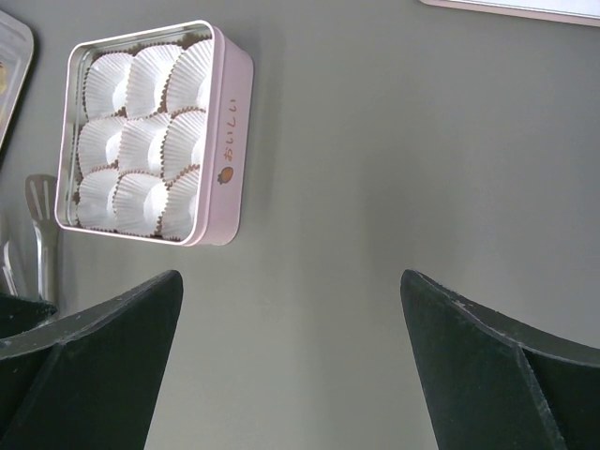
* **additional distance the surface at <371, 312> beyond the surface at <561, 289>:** 5.1 cm.
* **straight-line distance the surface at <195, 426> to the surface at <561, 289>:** 32.5 cm.
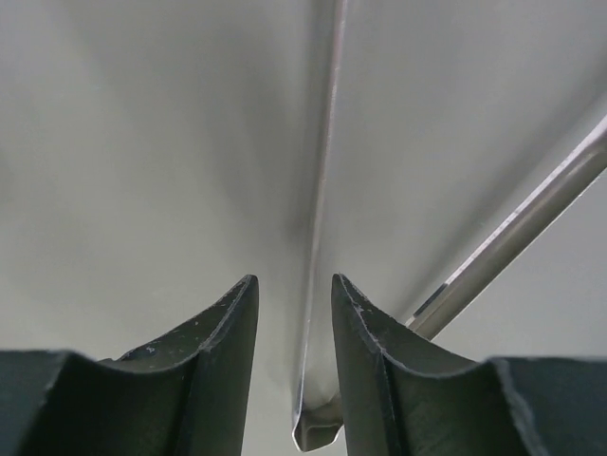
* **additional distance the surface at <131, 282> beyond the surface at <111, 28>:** 4.0 cm.
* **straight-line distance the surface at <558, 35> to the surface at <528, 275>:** 10.1 cm.
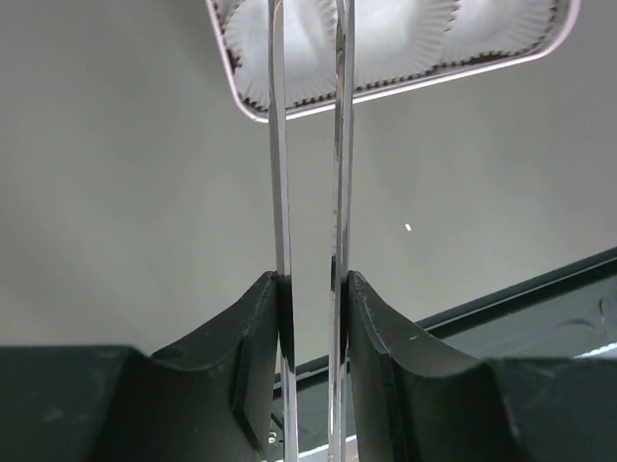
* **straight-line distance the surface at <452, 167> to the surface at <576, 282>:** 21.8 cm.
